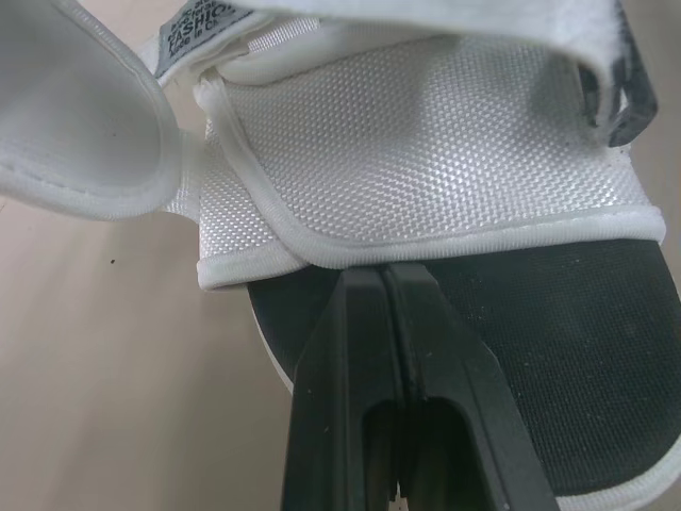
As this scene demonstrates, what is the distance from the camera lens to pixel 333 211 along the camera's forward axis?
88 mm

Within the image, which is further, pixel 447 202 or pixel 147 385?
pixel 147 385

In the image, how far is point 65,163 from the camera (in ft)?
0.280

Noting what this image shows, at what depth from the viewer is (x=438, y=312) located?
0.071 metres

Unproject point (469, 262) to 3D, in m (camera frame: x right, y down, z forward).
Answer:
(0.029, 0.002, 0.095)

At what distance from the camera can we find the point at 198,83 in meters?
0.114

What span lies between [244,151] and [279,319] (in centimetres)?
4.3

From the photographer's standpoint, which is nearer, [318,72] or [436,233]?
[436,233]

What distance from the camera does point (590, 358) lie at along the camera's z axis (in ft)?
0.256

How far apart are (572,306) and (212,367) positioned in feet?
0.304

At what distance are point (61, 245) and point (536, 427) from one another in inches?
7.46

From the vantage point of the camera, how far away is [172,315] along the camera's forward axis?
133mm

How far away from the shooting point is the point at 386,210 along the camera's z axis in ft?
0.298

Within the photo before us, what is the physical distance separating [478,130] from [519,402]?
0.174ft

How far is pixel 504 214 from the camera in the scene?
7.7 centimetres

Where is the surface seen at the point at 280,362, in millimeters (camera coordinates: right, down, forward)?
(-15, 26, 102)

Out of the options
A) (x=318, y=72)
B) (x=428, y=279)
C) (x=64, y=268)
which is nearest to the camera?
(x=428, y=279)

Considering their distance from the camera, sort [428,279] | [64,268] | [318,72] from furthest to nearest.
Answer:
[64,268] > [318,72] > [428,279]

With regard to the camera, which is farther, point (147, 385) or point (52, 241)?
point (52, 241)

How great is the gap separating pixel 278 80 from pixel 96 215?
5.4cm

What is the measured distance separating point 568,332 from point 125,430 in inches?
4.61

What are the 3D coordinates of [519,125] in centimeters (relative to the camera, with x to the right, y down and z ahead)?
(3.5, -2.6, 8.2)

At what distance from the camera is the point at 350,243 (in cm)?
8.6
